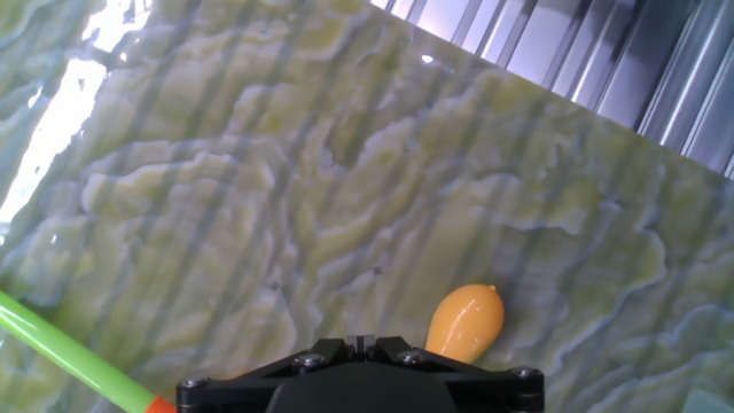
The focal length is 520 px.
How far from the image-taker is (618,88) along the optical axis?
1.367 ft

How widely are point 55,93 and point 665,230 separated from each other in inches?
19.28

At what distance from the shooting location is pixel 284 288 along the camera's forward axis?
0.406 meters

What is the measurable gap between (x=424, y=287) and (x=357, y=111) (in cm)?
14.9

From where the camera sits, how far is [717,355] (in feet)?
1.361

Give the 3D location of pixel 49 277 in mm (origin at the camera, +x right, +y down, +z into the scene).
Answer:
(-247, 58, 401)

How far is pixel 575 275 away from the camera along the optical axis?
0.411 m

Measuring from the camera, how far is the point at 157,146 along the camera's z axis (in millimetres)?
404

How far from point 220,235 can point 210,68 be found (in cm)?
13.1

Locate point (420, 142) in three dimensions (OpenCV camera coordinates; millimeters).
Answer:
(39, -47, 410)

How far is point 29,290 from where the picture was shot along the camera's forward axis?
1.315 feet

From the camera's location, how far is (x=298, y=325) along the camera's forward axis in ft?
1.332

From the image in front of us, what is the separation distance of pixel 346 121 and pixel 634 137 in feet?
0.752

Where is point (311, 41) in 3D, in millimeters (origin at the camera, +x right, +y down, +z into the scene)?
(-47, -126, 407)

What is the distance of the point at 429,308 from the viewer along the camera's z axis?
16.11 inches

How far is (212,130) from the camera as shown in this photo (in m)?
0.405

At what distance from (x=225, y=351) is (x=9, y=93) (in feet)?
0.853

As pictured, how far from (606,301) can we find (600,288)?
0.011m
